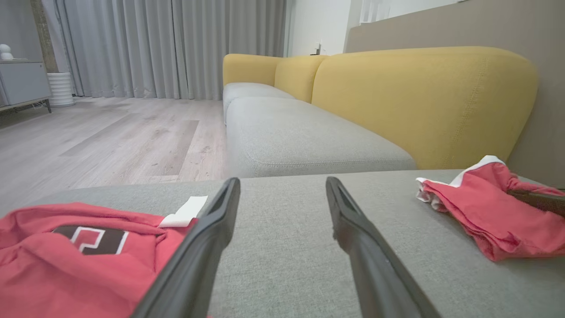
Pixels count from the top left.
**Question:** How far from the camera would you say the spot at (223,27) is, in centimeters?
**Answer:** 302.3 centimeters

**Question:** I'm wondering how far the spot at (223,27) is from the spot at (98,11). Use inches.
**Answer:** 61.4 inches

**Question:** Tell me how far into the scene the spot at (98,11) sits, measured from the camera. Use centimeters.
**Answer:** 257.2 centimeters

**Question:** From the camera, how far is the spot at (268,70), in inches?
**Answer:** 101.7 inches

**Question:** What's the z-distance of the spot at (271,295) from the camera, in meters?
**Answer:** 0.182 meters

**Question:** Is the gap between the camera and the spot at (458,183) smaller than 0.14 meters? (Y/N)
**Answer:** N

